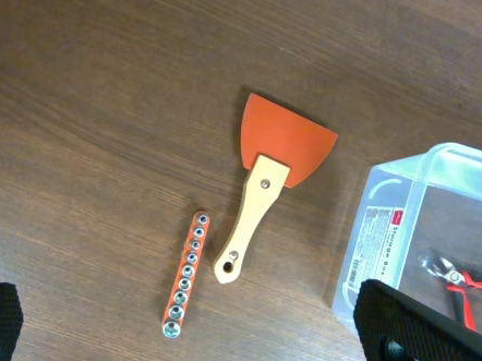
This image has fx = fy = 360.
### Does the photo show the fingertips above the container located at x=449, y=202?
No.

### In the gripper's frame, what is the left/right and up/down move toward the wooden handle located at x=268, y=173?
The in-plane displacement from the gripper axis to the wooden handle located at x=268, y=173 amounts to 76 millimetres right and 79 millimetres down.

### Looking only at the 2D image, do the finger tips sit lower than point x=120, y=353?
No.

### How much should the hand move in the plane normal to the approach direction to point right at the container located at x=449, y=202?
The sideways and vertical offset from the gripper's axis to the container located at x=449, y=202 is 278 millimetres right and 119 millimetres down.

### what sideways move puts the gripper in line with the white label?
Relative to the jaws, the side-to-side position of the white label is 161 millimetres right.

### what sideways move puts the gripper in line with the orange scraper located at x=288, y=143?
Relative to the jaws, the side-to-side position of the orange scraper is 97 millimetres right.

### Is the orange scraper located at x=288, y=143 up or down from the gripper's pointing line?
For pointing at the orange scraper located at x=288, y=143, the required vertical shift in the end effector's frame is down.

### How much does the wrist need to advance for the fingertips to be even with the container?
Along the tool axis, the container sits beyond the tool tip by 255 millimetres.

